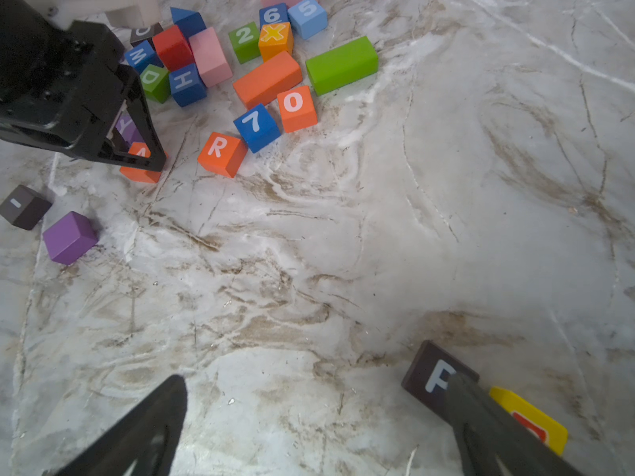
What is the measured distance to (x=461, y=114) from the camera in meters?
0.216

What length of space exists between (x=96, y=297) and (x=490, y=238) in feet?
0.980

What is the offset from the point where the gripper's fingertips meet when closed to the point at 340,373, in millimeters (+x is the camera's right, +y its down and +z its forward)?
(14, 29, 72)

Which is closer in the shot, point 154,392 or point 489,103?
point 154,392

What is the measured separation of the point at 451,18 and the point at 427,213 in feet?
0.630

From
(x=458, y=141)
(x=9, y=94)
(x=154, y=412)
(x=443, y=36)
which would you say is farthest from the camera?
(x=443, y=36)

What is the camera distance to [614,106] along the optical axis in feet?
0.647

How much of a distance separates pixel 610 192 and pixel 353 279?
17.9 centimetres

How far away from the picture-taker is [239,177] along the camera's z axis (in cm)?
23.0

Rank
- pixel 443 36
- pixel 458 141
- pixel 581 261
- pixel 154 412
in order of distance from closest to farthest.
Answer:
pixel 154 412 → pixel 581 261 → pixel 458 141 → pixel 443 36

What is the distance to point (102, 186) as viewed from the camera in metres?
0.252

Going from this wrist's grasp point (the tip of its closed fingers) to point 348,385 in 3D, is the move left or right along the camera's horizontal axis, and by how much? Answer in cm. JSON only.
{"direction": "right", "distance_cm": 1.9}

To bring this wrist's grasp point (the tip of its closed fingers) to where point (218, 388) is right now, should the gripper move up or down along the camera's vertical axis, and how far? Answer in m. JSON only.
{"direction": "down", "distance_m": 0.042}

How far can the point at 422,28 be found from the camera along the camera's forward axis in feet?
0.830

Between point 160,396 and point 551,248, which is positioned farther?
point 551,248

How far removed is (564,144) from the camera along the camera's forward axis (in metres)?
0.194

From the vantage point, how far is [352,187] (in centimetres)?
20.9

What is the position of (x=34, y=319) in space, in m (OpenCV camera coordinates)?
(-0.229, 0.061, 0.216)

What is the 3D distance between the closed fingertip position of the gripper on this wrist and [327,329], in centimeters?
8.2

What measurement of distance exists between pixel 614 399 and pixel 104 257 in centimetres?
35.4

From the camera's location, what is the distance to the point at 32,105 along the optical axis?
5.51 inches

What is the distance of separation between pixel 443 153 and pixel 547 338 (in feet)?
0.431

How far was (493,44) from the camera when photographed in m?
0.234

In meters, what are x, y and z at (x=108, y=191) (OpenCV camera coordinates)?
(-0.195, -0.040, 0.248)

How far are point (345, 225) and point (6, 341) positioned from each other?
0.930ft

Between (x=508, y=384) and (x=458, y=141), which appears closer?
(x=508, y=384)

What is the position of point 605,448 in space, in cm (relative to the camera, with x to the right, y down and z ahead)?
(14.7, 10.0, 13.7)
